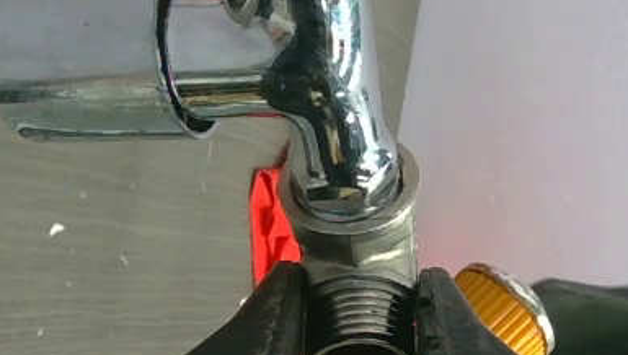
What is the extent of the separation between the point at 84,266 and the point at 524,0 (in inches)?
25.47

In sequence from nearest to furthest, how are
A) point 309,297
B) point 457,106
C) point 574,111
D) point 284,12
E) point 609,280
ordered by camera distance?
1. point 284,12
2. point 309,297
3. point 609,280
4. point 574,111
5. point 457,106

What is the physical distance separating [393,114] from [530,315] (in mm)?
648

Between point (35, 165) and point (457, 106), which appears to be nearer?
point (35, 165)

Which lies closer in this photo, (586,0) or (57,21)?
(57,21)

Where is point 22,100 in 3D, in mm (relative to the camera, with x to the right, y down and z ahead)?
(-44, -12, 111)

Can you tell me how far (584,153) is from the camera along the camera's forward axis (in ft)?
2.65

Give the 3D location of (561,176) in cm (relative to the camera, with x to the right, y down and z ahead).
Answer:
(29.4, -0.1, 81.6)

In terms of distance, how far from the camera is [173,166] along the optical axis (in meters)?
0.52

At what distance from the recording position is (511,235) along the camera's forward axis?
83.0cm

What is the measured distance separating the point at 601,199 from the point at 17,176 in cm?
63.1

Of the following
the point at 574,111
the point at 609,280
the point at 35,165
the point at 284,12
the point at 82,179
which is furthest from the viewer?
the point at 574,111

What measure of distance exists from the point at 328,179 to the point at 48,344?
37.5 cm

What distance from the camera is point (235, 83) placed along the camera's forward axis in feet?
0.35

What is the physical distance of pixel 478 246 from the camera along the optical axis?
84.5cm

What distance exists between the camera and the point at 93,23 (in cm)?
10.9

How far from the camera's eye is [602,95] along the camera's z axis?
2.659 ft

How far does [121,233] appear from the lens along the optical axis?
48.3 cm

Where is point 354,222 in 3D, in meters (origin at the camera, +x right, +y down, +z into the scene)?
(0.007, 0.008, 0.120)

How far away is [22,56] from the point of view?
4.33 inches

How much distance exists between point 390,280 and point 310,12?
0.05 metres

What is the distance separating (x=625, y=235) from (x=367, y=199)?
2.438 ft

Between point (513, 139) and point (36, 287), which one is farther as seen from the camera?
point (513, 139)
